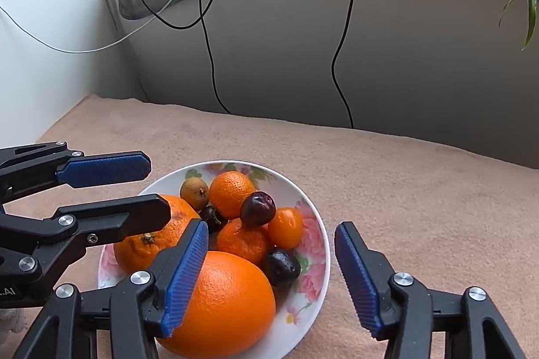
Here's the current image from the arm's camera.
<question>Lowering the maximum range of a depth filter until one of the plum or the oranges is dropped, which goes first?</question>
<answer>the plum</answer>
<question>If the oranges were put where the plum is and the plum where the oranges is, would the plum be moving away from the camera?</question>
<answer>no</answer>
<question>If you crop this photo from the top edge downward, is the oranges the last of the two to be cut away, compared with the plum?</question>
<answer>yes</answer>
